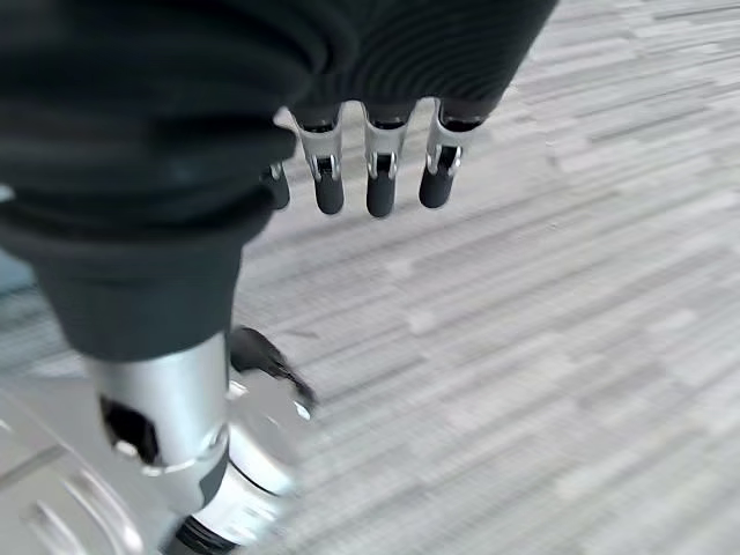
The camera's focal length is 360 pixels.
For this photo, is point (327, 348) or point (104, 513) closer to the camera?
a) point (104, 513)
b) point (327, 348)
a
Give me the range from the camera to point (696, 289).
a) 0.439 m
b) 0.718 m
b
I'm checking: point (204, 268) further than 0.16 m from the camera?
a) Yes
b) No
b
